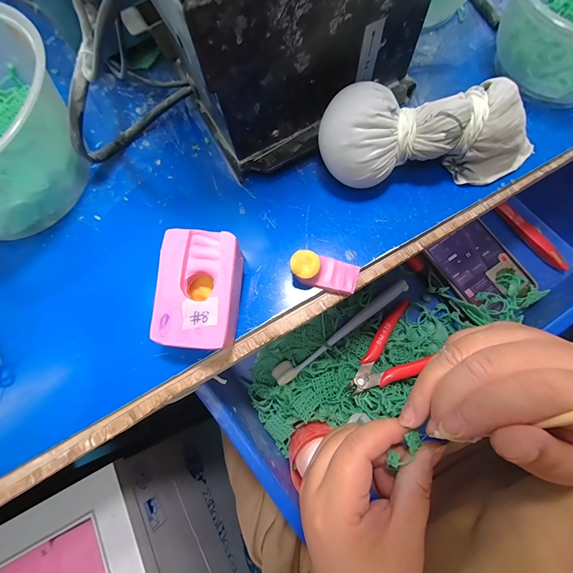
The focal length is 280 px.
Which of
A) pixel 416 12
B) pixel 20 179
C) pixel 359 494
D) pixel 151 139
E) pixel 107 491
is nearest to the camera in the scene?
pixel 359 494

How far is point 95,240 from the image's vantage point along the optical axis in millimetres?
220

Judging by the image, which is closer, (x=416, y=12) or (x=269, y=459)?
(x=416, y=12)

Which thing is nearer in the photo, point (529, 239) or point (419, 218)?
point (419, 218)

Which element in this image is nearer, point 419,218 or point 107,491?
point 419,218

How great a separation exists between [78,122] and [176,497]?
1.472 feet

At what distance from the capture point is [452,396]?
140mm

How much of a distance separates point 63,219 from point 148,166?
3.13 inches

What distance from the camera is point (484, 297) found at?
0.314 m

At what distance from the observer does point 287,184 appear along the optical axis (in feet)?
0.728

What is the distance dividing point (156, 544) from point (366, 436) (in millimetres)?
323

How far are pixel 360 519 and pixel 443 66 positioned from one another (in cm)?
33.4

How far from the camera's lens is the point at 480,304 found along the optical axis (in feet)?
1.043

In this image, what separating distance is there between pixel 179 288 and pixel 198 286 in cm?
2.1

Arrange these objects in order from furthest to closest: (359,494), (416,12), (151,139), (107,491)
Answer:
(107,491), (151,139), (416,12), (359,494)

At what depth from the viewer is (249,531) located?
34.8 centimetres

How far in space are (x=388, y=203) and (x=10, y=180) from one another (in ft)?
0.905

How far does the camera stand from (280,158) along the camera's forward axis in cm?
21.1

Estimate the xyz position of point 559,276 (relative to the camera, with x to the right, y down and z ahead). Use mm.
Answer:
(312, -12, 325)

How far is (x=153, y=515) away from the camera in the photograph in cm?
33.6

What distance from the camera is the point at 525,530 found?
0.529 ft

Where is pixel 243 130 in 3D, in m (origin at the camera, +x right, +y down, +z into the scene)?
(-0.029, -0.105, 0.191)

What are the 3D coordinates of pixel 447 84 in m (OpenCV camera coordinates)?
(0.134, -0.169, 0.237)
